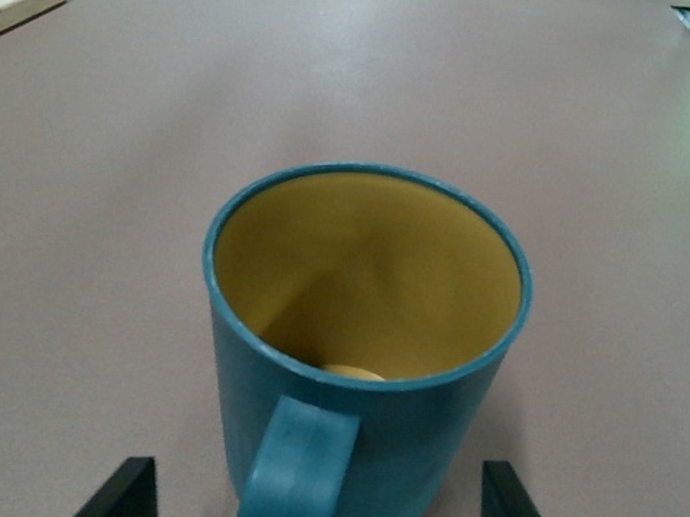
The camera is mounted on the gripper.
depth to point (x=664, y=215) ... 13.5 inches
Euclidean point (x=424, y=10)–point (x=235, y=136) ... 13.4 inches
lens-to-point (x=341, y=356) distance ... 8.3 inches
